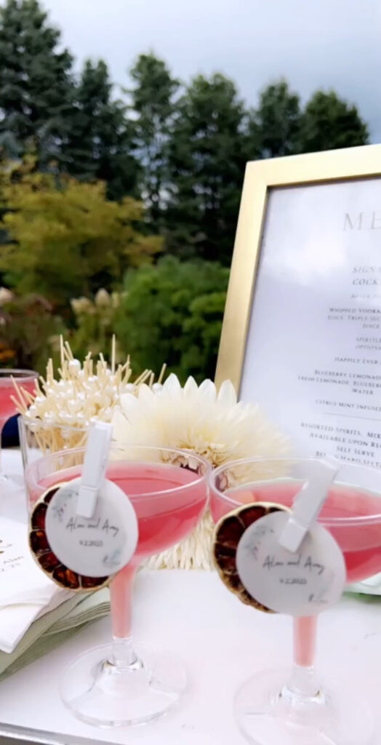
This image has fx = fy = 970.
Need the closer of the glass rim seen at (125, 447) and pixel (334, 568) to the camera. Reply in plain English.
Pretty sure it's pixel (334, 568).
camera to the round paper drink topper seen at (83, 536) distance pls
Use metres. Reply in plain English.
Depth: 0.451 m.
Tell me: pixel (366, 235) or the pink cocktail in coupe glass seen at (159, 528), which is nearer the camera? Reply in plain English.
I'd say the pink cocktail in coupe glass seen at (159, 528).
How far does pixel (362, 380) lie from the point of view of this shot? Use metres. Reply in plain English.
It's roughly 0.688 m from the lens.
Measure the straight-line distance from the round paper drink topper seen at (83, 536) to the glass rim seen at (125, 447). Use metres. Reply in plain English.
The distance is about 0.102 m.
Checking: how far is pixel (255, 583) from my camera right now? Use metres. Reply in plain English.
The depth is 0.437 m.
